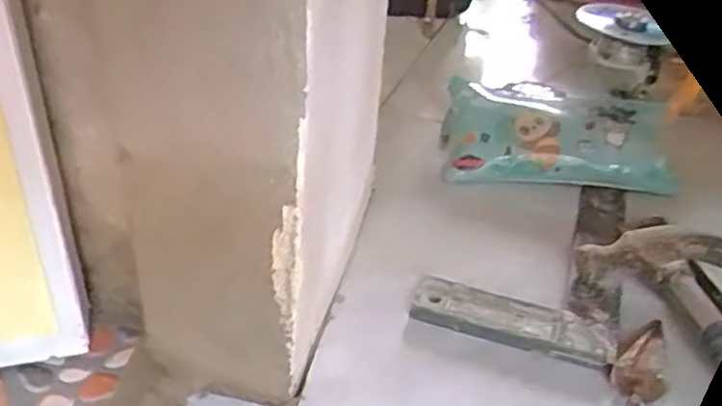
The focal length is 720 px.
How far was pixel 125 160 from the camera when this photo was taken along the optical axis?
0.341 metres

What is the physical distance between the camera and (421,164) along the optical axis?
2.089 ft

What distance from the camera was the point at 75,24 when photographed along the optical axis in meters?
0.320

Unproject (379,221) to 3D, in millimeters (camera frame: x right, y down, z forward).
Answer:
(14, 14, 544)

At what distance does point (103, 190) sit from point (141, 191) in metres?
0.043

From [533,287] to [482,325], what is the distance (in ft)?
0.196

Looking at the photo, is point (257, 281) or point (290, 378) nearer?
point (257, 281)

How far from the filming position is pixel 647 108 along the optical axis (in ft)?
2.056

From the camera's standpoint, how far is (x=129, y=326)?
1.379 feet

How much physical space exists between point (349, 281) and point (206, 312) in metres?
0.133

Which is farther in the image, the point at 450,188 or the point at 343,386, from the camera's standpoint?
the point at 450,188

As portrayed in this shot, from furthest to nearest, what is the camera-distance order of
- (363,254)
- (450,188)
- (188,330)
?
(450,188), (363,254), (188,330)

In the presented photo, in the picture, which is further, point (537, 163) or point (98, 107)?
point (537, 163)

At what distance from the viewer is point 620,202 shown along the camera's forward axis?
0.590 m

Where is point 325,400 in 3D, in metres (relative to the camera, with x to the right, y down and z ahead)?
(-0.020, 0.112, 0.408)

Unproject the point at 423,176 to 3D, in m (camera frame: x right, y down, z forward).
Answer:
(0.053, -0.022, 0.609)

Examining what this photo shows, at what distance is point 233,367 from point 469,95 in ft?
1.126

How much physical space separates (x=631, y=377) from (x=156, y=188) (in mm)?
284

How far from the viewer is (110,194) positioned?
0.378 metres

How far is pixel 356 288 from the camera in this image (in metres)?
0.488

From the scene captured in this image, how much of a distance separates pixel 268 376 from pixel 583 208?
322mm

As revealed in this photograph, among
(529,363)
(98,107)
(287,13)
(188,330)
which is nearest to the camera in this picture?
(287,13)

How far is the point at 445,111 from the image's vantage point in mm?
688
